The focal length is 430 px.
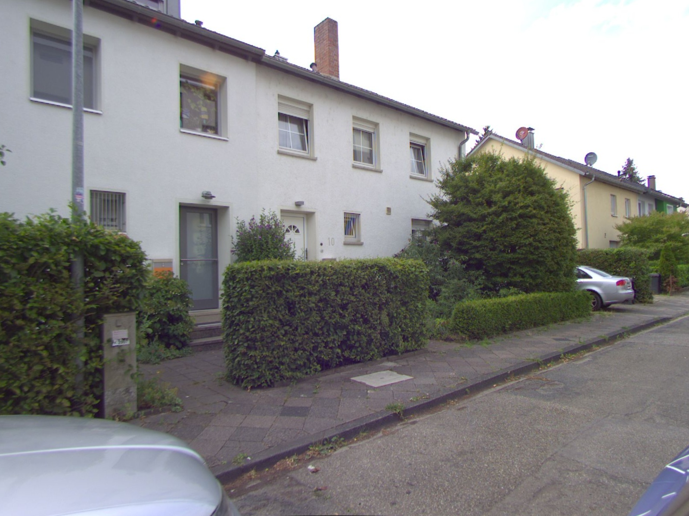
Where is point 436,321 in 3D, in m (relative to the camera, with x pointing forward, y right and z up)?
(8.95, 1.90, -1.28)

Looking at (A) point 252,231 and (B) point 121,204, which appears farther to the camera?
(A) point 252,231

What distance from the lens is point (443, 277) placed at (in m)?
10.6

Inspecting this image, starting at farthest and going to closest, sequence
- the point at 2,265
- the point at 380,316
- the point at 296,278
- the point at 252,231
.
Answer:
the point at 252,231 → the point at 380,316 → the point at 296,278 → the point at 2,265

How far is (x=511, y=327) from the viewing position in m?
9.15

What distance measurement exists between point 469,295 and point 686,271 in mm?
16095

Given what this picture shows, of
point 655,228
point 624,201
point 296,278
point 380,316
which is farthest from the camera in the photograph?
point 624,201

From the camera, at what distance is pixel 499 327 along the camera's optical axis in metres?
8.76

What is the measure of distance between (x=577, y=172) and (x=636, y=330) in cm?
1494

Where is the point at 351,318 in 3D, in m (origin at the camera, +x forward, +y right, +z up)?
(7.33, 0.12, -1.00)

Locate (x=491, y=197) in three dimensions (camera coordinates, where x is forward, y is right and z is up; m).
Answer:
(10.63, 3.63, 1.44)

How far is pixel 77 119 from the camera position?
401 cm

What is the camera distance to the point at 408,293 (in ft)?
22.6

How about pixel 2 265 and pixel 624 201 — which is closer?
pixel 2 265

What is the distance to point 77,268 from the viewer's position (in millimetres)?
3975

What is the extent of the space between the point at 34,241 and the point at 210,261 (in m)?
5.52

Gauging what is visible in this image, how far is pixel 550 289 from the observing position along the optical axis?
10.7 metres

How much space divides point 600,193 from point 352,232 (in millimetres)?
18276

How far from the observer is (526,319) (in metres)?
9.49

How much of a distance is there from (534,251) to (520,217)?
87cm

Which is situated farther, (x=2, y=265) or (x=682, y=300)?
(x=682, y=300)

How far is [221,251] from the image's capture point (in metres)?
9.27

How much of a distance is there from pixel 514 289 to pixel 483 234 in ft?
4.80
